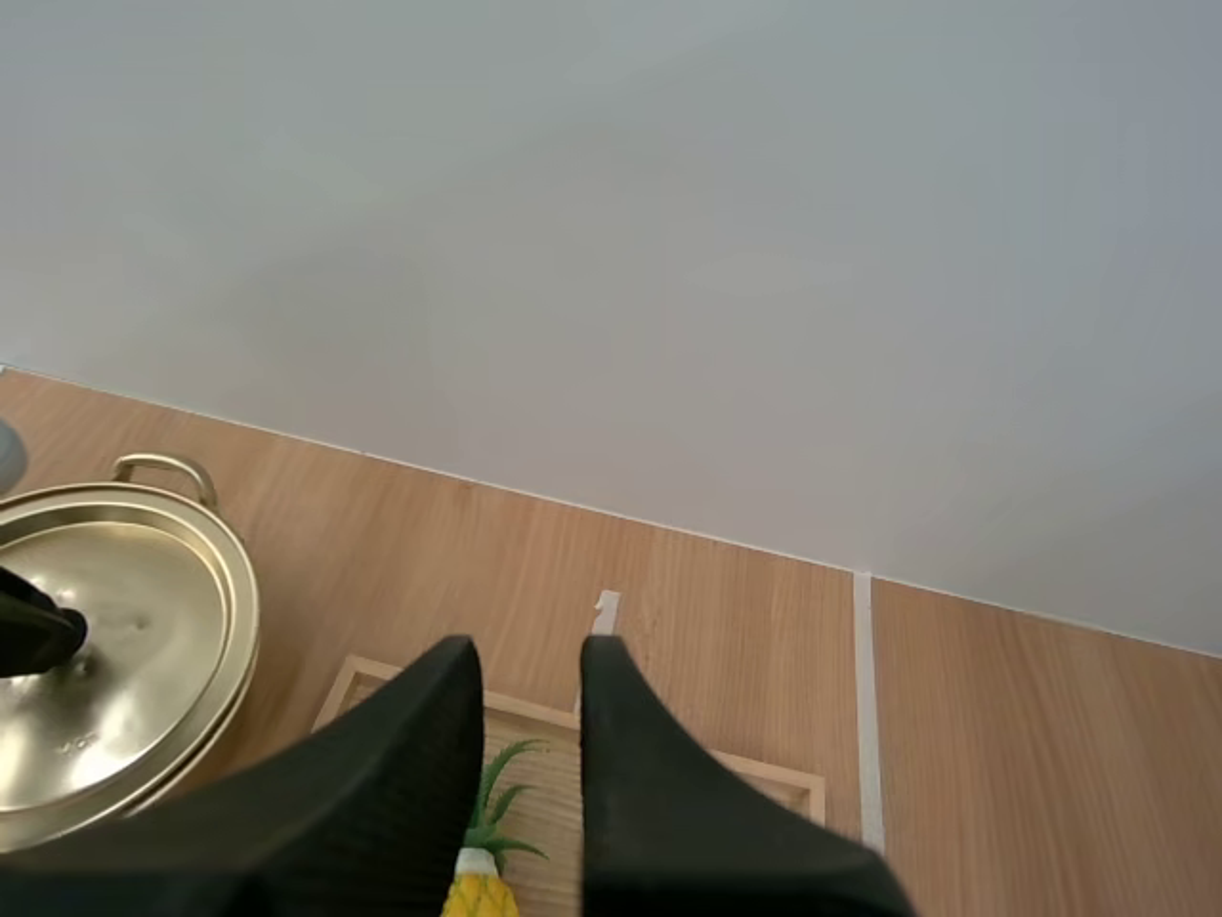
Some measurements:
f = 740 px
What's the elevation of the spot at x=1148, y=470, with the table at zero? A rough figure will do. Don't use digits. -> one hundred fifty-five millimetres
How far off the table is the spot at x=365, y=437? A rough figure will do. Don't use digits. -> nineteen millimetres
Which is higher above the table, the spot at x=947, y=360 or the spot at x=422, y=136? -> the spot at x=422, y=136
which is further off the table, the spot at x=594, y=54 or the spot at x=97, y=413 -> the spot at x=594, y=54
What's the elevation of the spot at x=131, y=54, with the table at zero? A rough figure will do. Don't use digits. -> two hundred fifty-three millimetres
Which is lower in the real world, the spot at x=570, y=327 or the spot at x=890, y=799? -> the spot at x=890, y=799
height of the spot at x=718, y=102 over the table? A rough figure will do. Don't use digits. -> two hundred eighty-eight millimetres
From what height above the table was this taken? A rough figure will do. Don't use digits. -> four hundred eight millimetres
